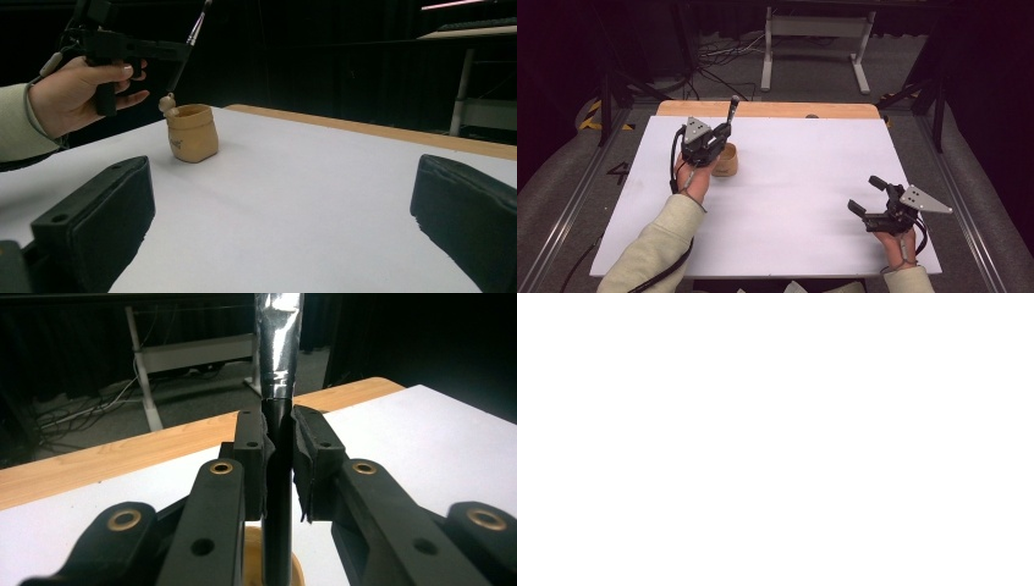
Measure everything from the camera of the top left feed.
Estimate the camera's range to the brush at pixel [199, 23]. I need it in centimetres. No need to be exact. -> 38 cm
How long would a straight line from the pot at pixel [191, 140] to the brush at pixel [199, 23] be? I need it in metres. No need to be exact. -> 0.17 m
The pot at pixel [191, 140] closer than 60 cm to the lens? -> yes
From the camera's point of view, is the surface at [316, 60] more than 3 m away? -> no
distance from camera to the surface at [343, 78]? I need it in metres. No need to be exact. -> 1.57 m
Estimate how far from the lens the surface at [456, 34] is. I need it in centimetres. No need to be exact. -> 100 cm
